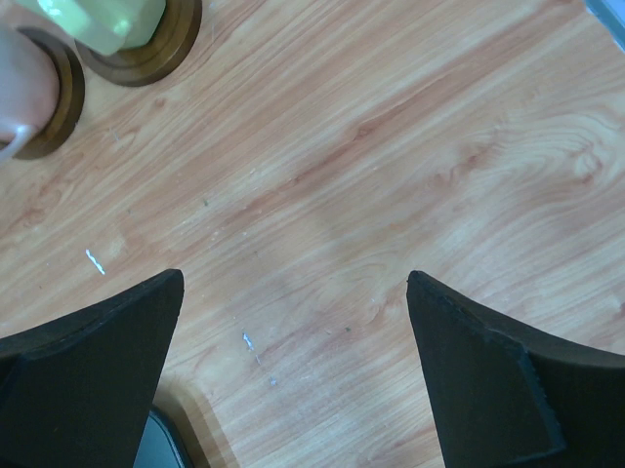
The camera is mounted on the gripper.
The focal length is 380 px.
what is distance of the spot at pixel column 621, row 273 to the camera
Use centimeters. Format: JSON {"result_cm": 21.1}
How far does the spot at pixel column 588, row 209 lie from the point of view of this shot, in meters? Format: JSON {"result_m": 0.216}
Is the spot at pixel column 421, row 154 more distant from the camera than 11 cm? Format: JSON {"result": true}
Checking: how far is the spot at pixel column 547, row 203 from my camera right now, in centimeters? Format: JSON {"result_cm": 22.2}
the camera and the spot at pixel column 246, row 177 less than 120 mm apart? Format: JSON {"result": false}
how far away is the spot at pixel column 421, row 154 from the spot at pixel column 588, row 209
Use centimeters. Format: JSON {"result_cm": 10.0}
